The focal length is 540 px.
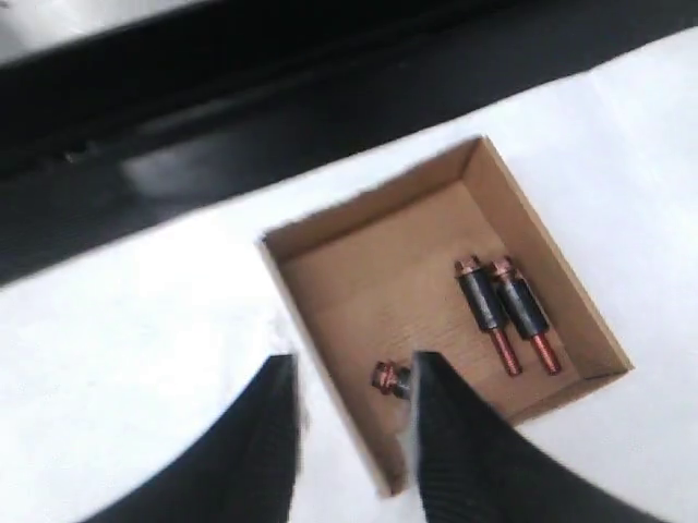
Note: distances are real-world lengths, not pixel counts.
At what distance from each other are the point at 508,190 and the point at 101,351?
0.26m

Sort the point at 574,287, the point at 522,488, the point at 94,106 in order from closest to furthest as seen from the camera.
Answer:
the point at 522,488, the point at 574,287, the point at 94,106

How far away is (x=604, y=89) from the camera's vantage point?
385mm

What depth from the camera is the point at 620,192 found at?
0.36m

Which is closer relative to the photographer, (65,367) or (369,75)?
(65,367)

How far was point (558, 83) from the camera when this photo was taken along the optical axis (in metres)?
0.38

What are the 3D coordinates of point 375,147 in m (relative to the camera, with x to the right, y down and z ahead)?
(0.018, -0.063, 0.370)

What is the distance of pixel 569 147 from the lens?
1.220 feet

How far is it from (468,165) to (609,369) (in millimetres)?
145

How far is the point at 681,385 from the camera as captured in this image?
331 millimetres

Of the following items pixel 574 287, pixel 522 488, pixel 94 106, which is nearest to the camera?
pixel 522 488

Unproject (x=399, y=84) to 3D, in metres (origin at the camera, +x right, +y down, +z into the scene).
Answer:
(0.035, -0.110, 0.385)

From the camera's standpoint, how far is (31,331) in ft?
1.05

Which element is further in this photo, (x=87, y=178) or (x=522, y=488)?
(x=87, y=178)

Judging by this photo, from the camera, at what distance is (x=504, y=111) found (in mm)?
378

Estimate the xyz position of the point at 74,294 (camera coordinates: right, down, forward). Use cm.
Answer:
(-16.5, 3.4, 32.5)

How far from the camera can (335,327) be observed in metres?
0.33

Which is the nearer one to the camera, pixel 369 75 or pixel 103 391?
pixel 103 391

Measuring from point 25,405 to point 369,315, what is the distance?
0.669 feet

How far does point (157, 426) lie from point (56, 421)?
57mm

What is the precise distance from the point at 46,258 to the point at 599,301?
34.8 cm

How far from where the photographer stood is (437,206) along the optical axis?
1.149 feet

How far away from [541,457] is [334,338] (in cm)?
26.0
